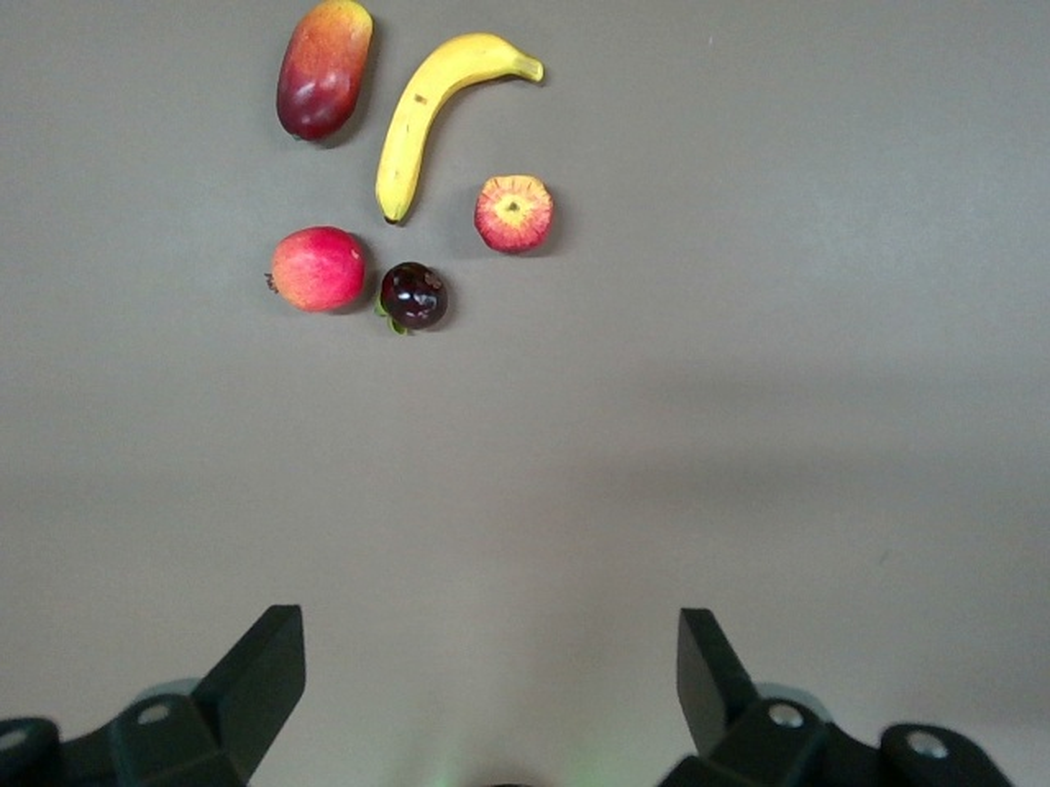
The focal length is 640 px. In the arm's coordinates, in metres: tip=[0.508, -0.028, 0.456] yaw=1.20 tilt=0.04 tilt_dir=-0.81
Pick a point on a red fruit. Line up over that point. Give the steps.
Red fruit: pixel (319, 263)
Spot straight below the gripper: (528, 404)
Offset right in the picture ≈ -0.175 m
Offset up in the picture ≈ 0.135 m
Picture right, in the arm's axes = (cos(yaw), sin(yaw)) = (cos(1.20), sin(1.20)) = (0.362, 0.932)
Picture up, in the arm's axes = (-sin(yaw), cos(yaw)) = (-0.932, 0.362)
Move = offset right × picture right + offset up × picture up = -0.175 × (0.362, 0.932) + 0.135 × (-0.932, 0.362) = (-0.189, -0.114) m
Target = tip + move = (0.508, -0.028) + (-0.189, -0.114) = (0.319, -0.142) m
Length of the move = √((-0.189)² + (-0.114)²) = 0.221 m
Lined up already (within 0.02 m)? 0.221 ≥ 0.02, so no
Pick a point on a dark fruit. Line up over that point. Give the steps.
Dark fruit: pixel (414, 294)
Spot straight below the gripper: (528, 404)
Offset right in the picture ≈ -0.097 m
Offset up in the picture ≈ 0.107 m
Picture right, in the arm's axes = (cos(yaw), sin(yaw)) = (cos(1.20), sin(1.20)) = (0.362, 0.932)
Picture up, in the arm's axes = (-sin(yaw), cos(yaw)) = (-0.932, 0.362)
Move = offset right × picture right + offset up × picture up = -0.097 × (0.362, 0.932) + 0.107 × (-0.932, 0.362) = (-0.135, -0.052) m
Target = tip + move = (0.508, -0.028) + (-0.135, -0.052) = (0.373, -0.080) m
Length of the move = √((-0.135)² + (-0.052)²) = 0.145 m
Lined up already (within 0.02 m)? 0.145 ≥ 0.02, so no
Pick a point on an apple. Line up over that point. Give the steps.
Apple: pixel (515, 205)
Spot straight below the gripper: (528, 404)
Offset right in the picture ≈ -0.006 m
Offset up in the picture ≈ 0.178 m
Picture right, in the arm's axes = (cos(yaw), sin(yaw)) = (cos(1.20), sin(1.20)) = (0.362, 0.932)
Picture up, in the arm's axes = (-sin(yaw), cos(yaw)) = (-0.932, 0.362)
Move = offset right × picture right + offset up × picture up = -0.006 × (0.362, 0.932) + 0.178 × (-0.932, 0.362) = (-0.168, 0.059) m
Target = tip + move = (0.508, -0.028) + (-0.168, 0.059) = (0.340, 0.031) m
Length of the move = √((-0.168)² + 0.059²) = 0.178 m
Lined up already (within 0.02 m)? 0.178 ≥ 0.02, so no
